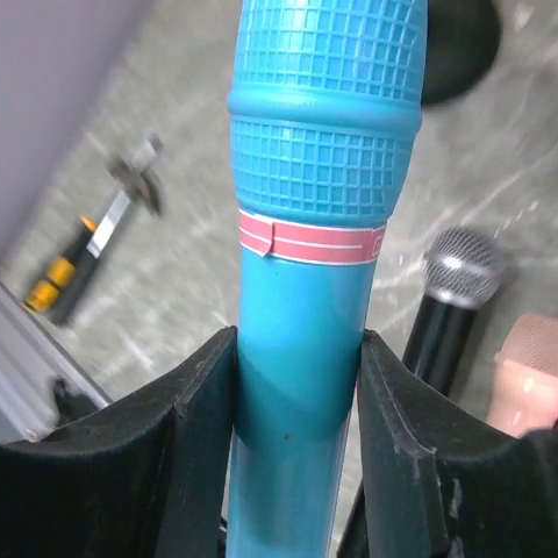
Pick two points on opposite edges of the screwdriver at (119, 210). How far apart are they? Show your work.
Real span: about 18.8 cm
Edge pixels: (49, 318), (159, 151)
Span in pixels = sqrt((159 - 49)^2 + (318 - 151)^2) = 200 px
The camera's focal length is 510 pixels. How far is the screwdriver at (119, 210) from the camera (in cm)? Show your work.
Distance = focal length * real span / span in pixels = 510 * 18.8 / 200 = 47.9 cm
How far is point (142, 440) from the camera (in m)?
0.068
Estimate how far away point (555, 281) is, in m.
0.325
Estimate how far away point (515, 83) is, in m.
0.350
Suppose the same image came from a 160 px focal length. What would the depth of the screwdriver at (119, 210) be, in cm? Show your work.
Distance = focal length * real span / span in pixels = 160 * 18.8 / 200 = 15.0 cm
